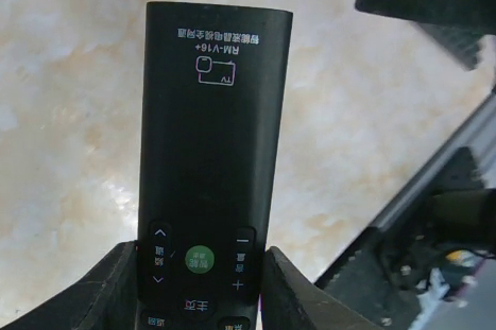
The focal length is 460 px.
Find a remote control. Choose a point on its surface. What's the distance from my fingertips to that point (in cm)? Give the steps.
Where the fingertips would meet: pixel (196, 259), depth: about 14.9 cm
Remote control: pixel (216, 45), depth: about 12.2 cm
Ahead = object depth - fingertip depth = 12.2 - 14.9 = -2.7 cm
Right of the fingertips: about 0.5 cm
Down from the fingertips: about -6.0 cm
Straight-line distance = sqrt(ahead^2 + right^2 + down^2) = sqrt((-2.7)^2 + 0.5^2 + (-6.0)^2) = 6.6 cm
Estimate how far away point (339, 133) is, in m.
0.424
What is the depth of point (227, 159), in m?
0.130
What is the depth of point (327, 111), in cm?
41.6
